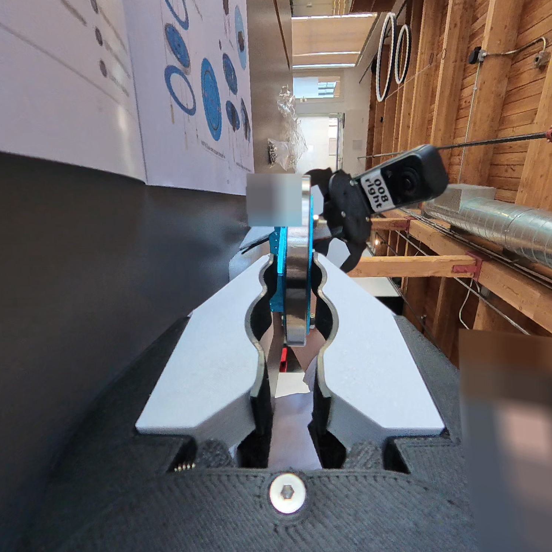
[request] From this vantage point, how far off is point (190, 530)?
A. 30 millimetres
B. 46 millimetres
C. 13 millimetres
D. 19 millimetres
[reply] B
[request] Tell me the distance from the viewpoint to point (187, 339).
A. 88 millimetres
B. 52 millimetres
[reply] A
[request] What is the distance between point (48, 408) and point (190, 530), measured point to point?
A. 45 millimetres
B. 28 millimetres
[reply] A
[request] Guess how far point (509, 110) is from the lens.
A. 3258 millimetres
B. 6420 millimetres
[reply] A
[request] Estimate the depth separation of point (358, 269) relative to point (48, 408).
A. 1436 millimetres
B. 2979 millimetres
[reply] B
[request] Distance of point (379, 187) from camera < 650 millimetres?
A. No
B. Yes
[reply] B
